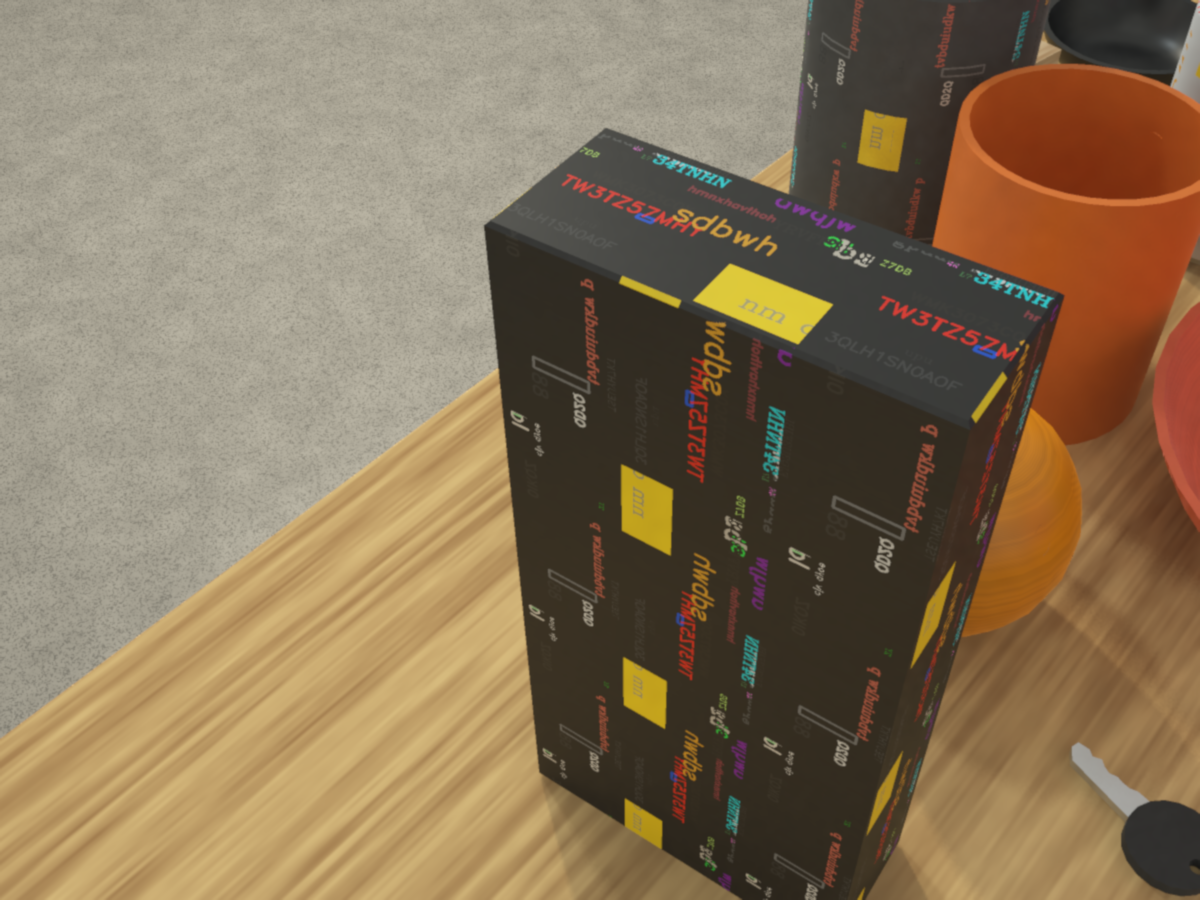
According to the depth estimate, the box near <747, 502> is 22.0 cm from the camera.
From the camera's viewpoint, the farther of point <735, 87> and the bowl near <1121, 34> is point <735, 87>.
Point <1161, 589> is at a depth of 38.1 cm.
